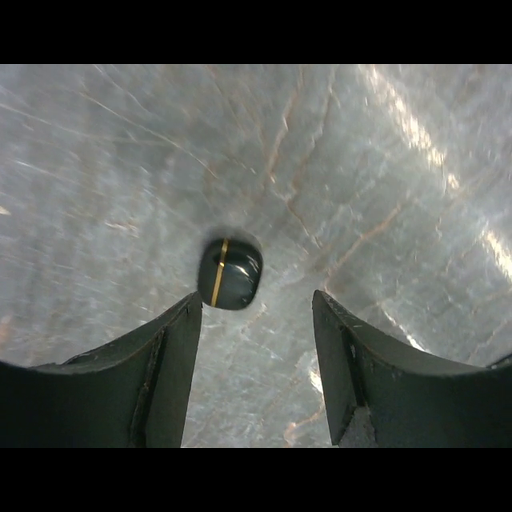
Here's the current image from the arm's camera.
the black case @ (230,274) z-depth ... 21.4 cm
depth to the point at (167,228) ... 22.4 cm
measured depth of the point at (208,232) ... 22.6 cm
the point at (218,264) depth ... 21.2 cm
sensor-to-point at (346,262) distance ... 23.6 cm
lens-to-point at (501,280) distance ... 24.3 cm
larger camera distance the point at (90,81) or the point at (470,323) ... the point at (470,323)
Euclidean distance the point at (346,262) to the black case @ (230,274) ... 8.8 cm
